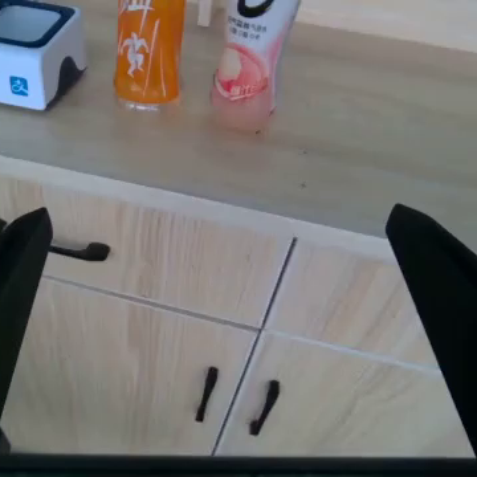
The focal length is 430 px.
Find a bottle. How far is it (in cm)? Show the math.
Pixel: (153, 85)
Edges: (117, 52), (179, 55)
Apparent size = sqrt((179 - 117)**2 + (55 - 52)**2) = 62 px
Real size ~ 5.8 cm
Distance from the camera = focal length * real size / apparent size = 430 * 5.8 / 62 = 40.2 cm
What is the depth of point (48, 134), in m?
0.407
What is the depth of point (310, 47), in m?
0.606
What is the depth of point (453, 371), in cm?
9.4
